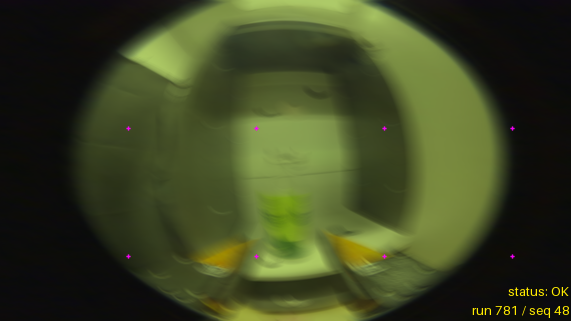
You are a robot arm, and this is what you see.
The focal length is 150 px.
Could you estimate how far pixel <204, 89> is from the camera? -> Roughly 180mm.
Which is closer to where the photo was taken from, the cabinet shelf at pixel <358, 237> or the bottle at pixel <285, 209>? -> It's the bottle.
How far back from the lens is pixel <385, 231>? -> 239mm, roughly.
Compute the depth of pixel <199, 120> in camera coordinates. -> Approximately 181mm.
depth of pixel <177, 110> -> That's 131mm.
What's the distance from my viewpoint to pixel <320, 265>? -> Estimated at 185mm.
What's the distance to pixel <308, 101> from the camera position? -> I'd estimate 467mm.
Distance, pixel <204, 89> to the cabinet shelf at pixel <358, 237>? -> Just about 456mm.
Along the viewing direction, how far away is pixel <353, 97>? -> The depth is 376mm.
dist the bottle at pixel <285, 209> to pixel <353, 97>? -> Roughly 423mm in a straight line.
